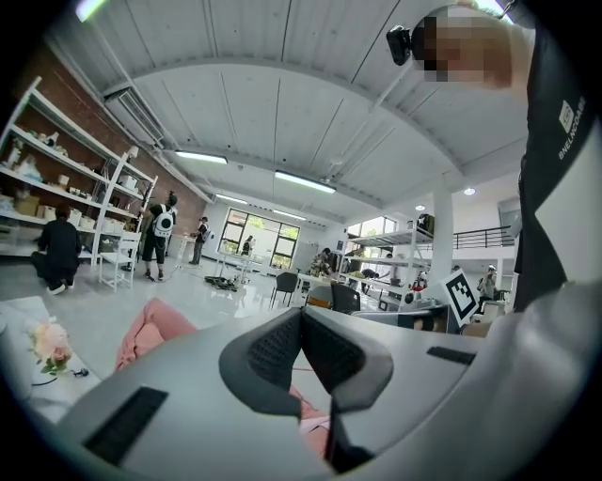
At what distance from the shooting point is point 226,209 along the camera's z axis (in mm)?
5120

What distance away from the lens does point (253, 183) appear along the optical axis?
4323 millimetres

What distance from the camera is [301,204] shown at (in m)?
5.172

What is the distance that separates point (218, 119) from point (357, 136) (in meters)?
2.386

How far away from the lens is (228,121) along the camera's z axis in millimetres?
1932

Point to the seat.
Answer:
(151, 324)

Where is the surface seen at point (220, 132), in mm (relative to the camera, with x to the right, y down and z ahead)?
(-1575, -2064, 2222)

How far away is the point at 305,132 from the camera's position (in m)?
2.023

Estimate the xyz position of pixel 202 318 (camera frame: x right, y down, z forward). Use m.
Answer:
(-1.535, 1.287, 1.800)

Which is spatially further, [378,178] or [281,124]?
[378,178]

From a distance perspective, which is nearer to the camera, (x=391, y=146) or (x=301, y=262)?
(x=391, y=146)

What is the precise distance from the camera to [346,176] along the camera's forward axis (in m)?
2.941

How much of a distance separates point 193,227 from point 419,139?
23.229ft

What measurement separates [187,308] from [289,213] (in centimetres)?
416.1

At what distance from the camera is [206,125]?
2005 millimetres

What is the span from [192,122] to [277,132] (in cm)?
175.2

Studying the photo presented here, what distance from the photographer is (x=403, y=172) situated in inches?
88.02

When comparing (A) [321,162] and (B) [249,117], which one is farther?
(A) [321,162]
